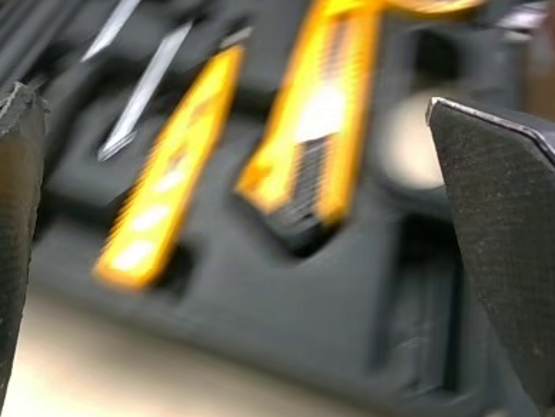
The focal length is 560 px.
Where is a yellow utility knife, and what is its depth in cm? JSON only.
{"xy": [296, 182], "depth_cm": 20.3}
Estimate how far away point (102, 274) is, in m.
0.180
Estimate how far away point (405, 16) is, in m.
0.253
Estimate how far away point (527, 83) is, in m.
0.225
